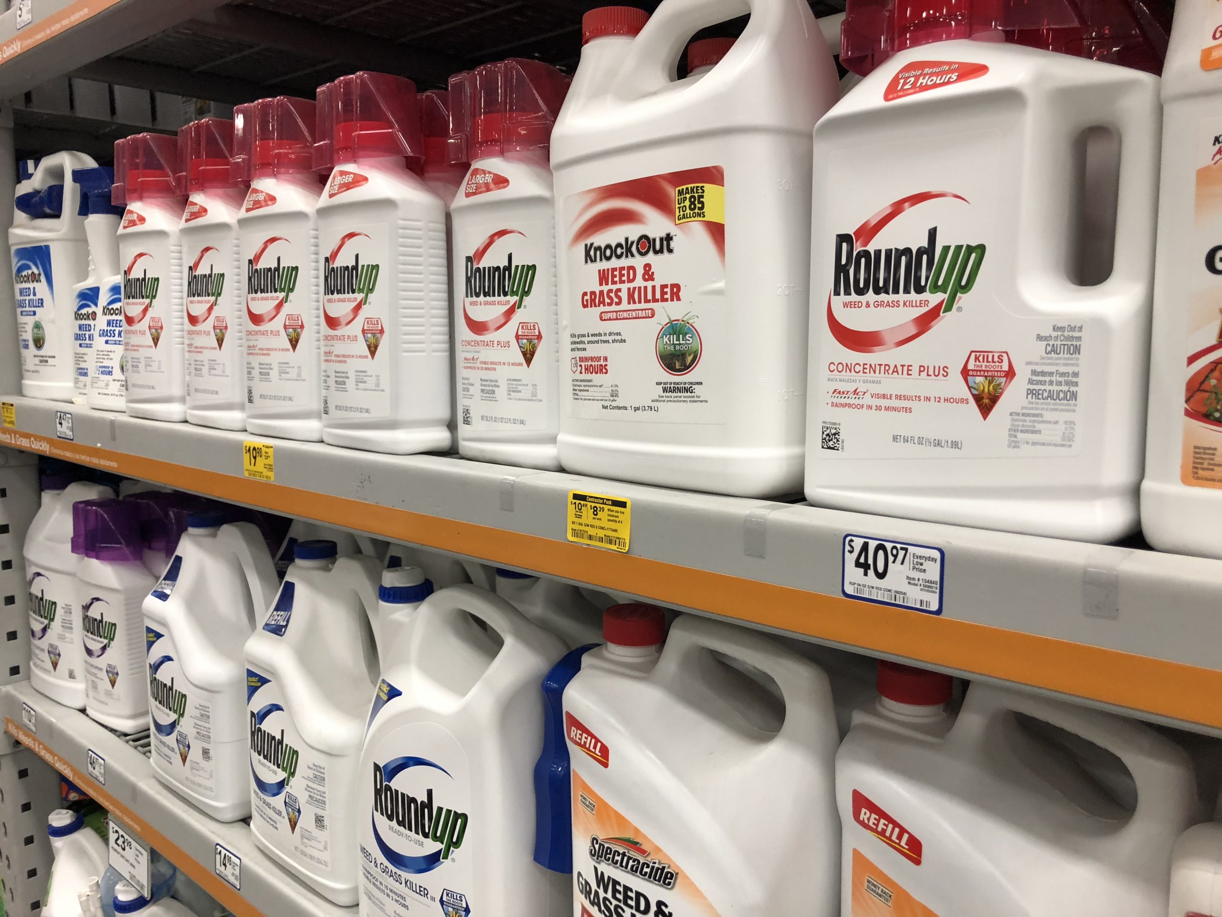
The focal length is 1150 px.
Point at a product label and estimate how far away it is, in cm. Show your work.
Pixel: (934, 333)
Opposite edges: (838, 154), (1015, 455)
Span in the image = sqrt((1015 - 838)**2 + (455 - 154)**2) = 349 px
Physical span ~ 17.0 cm
Distance from the camera = focal length * physical span / span in the image = 1150 * 17.0 / 349 = 56.0 cm
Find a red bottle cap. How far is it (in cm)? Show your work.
Pixel: (505, 108)
Opposite edges: (450, 131), (568, 79)
Span in the image = sqrt((568 - 450)**2 + (131 - 79)**2) = 129 px
Physical span ~ 8.6 cm
Distance from the camera = focal length * physical span / span in the image = 1150 * 8.6 / 129 = 76.7 cm
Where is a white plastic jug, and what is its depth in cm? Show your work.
Pixel: (312, 714)
Opposite edges: (304, 880), (321, 540)
Span in the image = sqrt((321 - 304)**2 + (880 - 540)**2) = 340 px
Physical span ~ 27.8 cm
Distance from the camera = focal length * physical span / span in the image = 1150 * 27.8 / 340 = 94.0 cm
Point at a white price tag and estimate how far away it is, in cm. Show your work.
Pixel: (893, 573)
Opposite edges: (843, 560), (941, 586)
Span in the image = sqrt((941 - 843)**2 + (586 - 560)**2) = 101 px
Physical span ~ 4.8 cm
Distance from the camera = focal length * physical span / span in the image = 1150 * 4.8 / 101 = 54.7 cm
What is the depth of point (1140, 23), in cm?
59.9
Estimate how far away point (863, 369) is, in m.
0.584
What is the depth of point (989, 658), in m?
0.522
